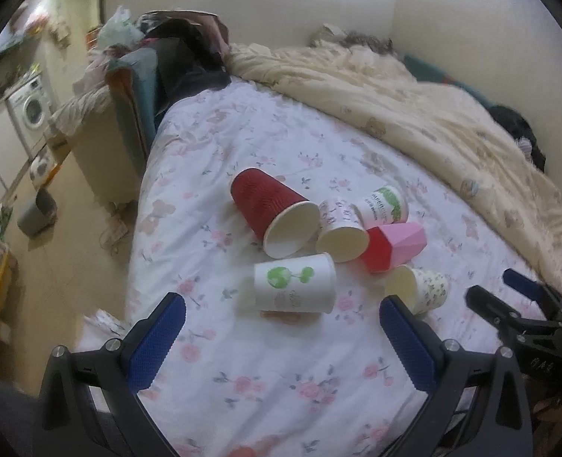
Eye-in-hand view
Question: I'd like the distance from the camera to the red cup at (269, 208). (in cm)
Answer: 26.6 centimeters

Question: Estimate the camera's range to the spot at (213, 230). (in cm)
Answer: 31.9 centimeters

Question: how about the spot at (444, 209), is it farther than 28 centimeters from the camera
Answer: Yes

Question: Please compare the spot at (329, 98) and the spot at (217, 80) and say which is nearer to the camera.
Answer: The spot at (329, 98)

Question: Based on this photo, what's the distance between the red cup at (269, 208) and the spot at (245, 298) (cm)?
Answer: 11.0 centimeters

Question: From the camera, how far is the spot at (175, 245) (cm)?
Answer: 27.8 centimeters

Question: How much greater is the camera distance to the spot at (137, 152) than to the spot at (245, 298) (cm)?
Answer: 18.5 centimeters

